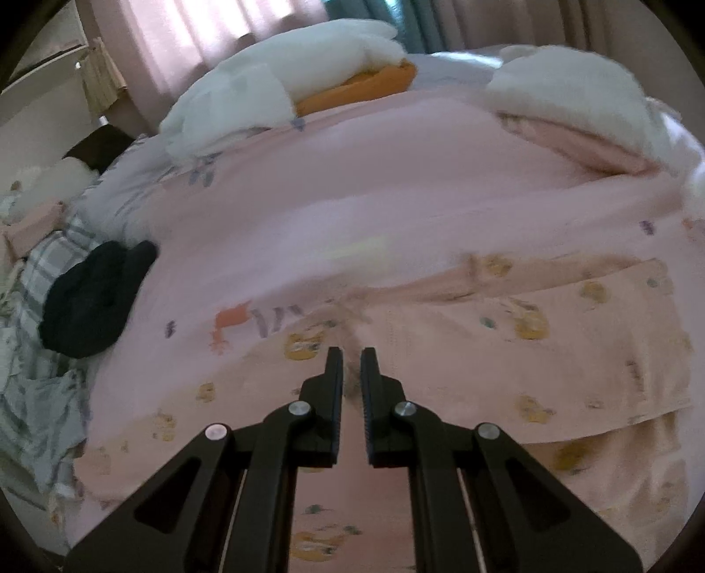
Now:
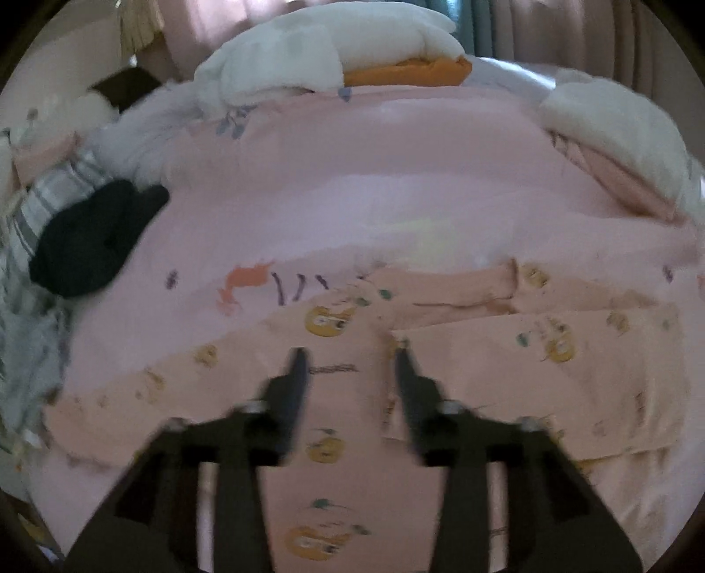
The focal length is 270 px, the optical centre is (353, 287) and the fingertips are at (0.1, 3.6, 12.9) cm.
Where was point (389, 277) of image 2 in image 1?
[354, 296]
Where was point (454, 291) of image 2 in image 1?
[416, 297]
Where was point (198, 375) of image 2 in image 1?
[201, 410]
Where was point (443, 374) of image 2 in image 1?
[413, 374]
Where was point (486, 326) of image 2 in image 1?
[451, 318]
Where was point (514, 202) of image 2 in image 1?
[469, 196]
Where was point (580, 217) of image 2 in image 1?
[540, 194]
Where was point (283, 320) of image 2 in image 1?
[265, 351]
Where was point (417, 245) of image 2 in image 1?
[378, 260]
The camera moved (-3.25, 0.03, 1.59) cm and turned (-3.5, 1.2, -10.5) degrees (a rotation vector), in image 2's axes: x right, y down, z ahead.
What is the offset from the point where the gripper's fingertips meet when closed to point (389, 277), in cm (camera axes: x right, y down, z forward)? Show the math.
In image 1: (354, 296)
Lens distortion: small
Corrected for the turn = (354, 296) rotated by (3.5, -1.2, 10.5) degrees = (348, 279)
Disparity in x = 348 - 389 = -41 px
Pixels from centre = 348 - 353 = -5 px
Depth = (focal length * move right - pixels from centre * move ahead) / disparity = (270 * (-3.25) - (-5) * 1.59) / (-41) = (-877.5 - (-7.95)) / (-41) = -869.55 / (-41) = 21.2 cm
Right of the camera = (x - centre x) * depth / focal length = (389 - 353) * 21.2 / 270 = 2.8 cm
Down from the camera = (y - centre y) * depth / focal length = (277 - 287) * 21.2 / 270 = -0.8 cm
From the fingertips = (right, down, depth) - fingertips = (2.8, -0.8, 21.2) - (0.1, 3.6, 12.9) = (2.7, -4.4, 8.3) cm
Between the fingers? no
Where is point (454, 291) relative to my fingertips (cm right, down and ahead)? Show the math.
In image 1: (416, 297)
Lens distortion: too large to triangulate
Estimated depth ~ 19.3 cm
Right of the camera ~ 7.6 cm
Down from the camera ~ 0.3 cm
From the fingertips = (right, down, depth) - fingertips = (7.6, 0.3, 19.3) - (0.1, 3.6, 12.9) = (7.5, -3.3, 6.4) cm
Between the fingers? no
